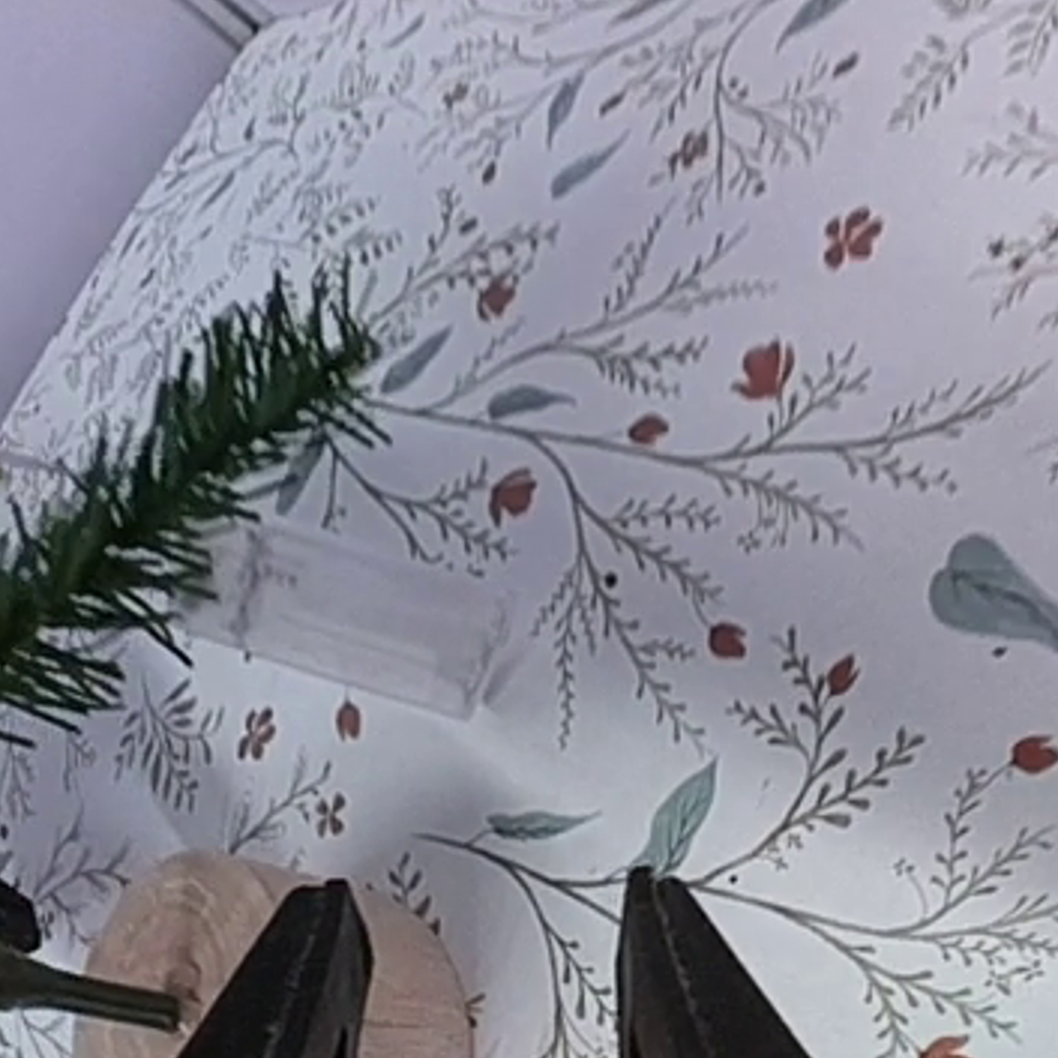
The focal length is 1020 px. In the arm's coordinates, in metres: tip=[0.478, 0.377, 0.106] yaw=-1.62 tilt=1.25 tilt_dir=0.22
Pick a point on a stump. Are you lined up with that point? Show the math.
Stump: pixel (181, 930)
Going straight down, the gripper lands at: (834, 983)
Offset right in the picture ~ -0.120 m
Offset up in the picture ~ 0.020 m
Picture right, in the arm's axes = (cos(yaw), sin(yaw)) = (cos(-1.62), sin(-1.62)) = (-0.049, -0.999)
Picture up, in the arm's axes = (-sin(yaw), cos(yaw)) = (0.999, -0.049)
Move = offset right * picture right + offset up * picture up = -0.120 * (-0.049, -0.999) + 0.020 * (0.999, -0.049) = (0.026, 0.119) m
New position = tip + move = (0.478, 0.377) + (0.026, 0.119) = (0.504, 0.496) m
Distance to move = sqrt(0.026**2 + 0.119**2) = 0.122 m
Lined up (within 0.02 m)? 0.122 >= 0.02, so no
